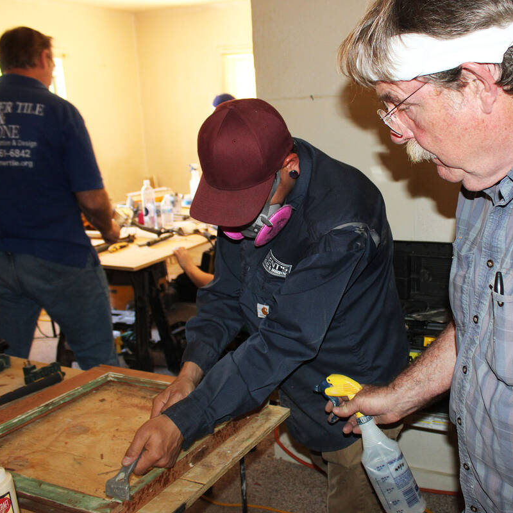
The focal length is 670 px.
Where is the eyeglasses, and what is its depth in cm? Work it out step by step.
Location: (392, 115)
Endpoints: (387, 124), (422, 82)
Apparent size = sqrt((422 - 387)^2 + (124 - 82)^2) = 55 px
Actual size ≈ 7.0 cm
Depth = focal length * actual size / apparent size = 670 * 7.0 / 55 = 85.3 cm
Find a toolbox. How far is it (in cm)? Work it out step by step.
Location: (422, 288)
Endpoints: (421, 242), (421, 350)
Apparent size = 350 - 242 = 108 px
Actual size ≈ 25.2 cm
Depth = focal length * actual size / apparent size = 670 * 25.2 / 108 = 156.3 cm
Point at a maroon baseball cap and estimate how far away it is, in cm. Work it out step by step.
Location: (238, 161)
Endpoints: (218, 224), (260, 100)
Apparent size = sqrt((260 - 218)^2 + (224 - 100)^2) = 131 px
Actual size ≈ 20.6 cm
Depth = focal length * actual size / apparent size = 670 * 20.6 / 131 = 105.4 cm
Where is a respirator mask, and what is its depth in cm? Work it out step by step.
Location: (265, 220)
Endpoints: (238, 240), (279, 174)
Apparent size = sqrt((279 - 238)^2 + (240 - 174)^2) = 78 px
Actual size ≈ 12.8 cm
Depth = focal length * actual size / apparent size = 670 * 12.8 / 78 = 109.9 cm
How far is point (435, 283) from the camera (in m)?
1.569
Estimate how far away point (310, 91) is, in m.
1.601
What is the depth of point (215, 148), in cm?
103.7
